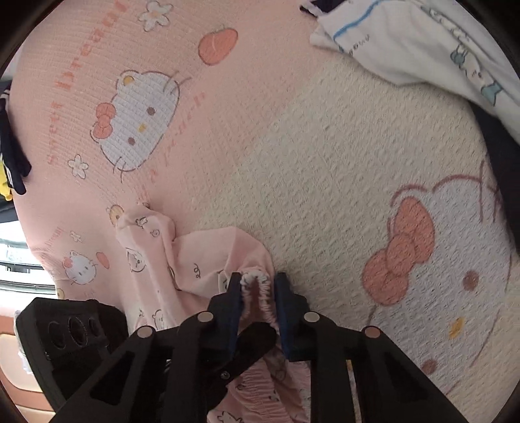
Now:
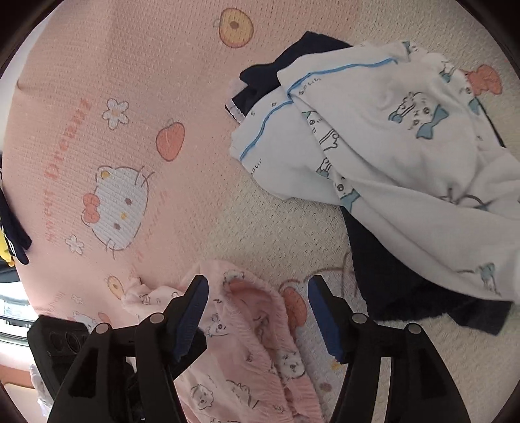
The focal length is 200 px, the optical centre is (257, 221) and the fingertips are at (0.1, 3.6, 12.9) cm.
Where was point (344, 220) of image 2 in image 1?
[478, 121]
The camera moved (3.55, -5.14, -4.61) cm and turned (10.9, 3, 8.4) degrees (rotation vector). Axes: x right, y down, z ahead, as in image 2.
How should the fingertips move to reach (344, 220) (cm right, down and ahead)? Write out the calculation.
Same point in image 1: (478, 121)
Lens distortion: too large to triangulate
Depth by eye ≈ 13.0 cm
Right of the camera ≈ 6.1 cm
Down from the camera ≈ -0.1 cm
From the fingertips = (right, down, depth) − fingertips = (6.1, -0.1, 13.0) − (0.1, 3.6, 12.9) = (6.0, -3.7, 0.1) cm
Is that point where the fingertips would close? no
